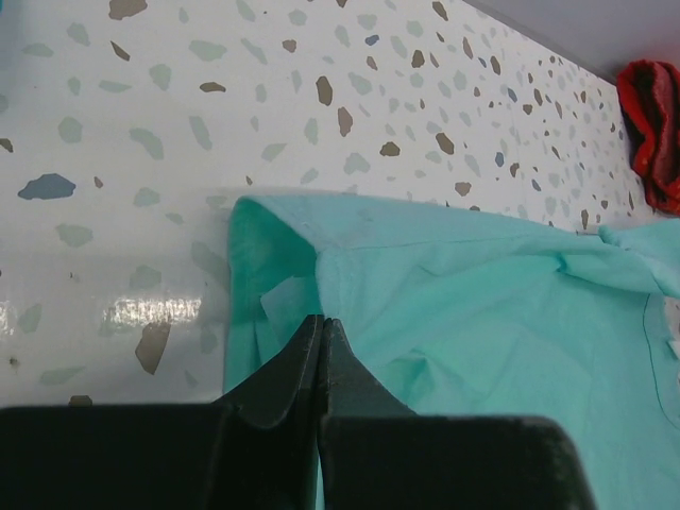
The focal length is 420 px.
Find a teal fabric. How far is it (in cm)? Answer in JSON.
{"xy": [475, 312], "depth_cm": 30.4}
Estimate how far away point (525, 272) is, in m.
0.34
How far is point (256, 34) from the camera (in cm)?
24.6
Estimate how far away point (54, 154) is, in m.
0.18
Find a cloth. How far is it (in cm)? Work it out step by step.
Location: (648, 85)
Edges: (648, 61), (648, 203)
Span in pixels = 203 − 61 = 142 px
Real span ≈ 18.7 cm
Distance from the camera = focal length × real span ÷ span in pixels = 420 × 18.7 ÷ 142 = 55.3 cm
